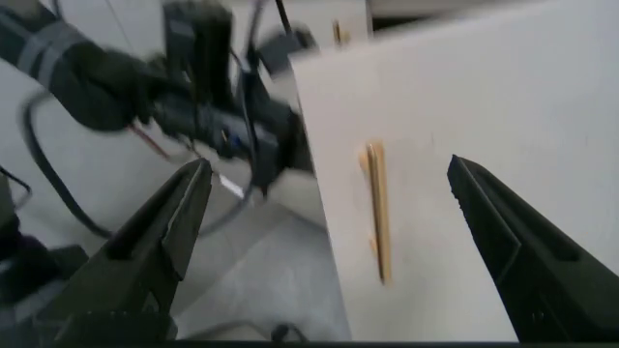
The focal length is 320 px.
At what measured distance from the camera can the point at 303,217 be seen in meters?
1.109
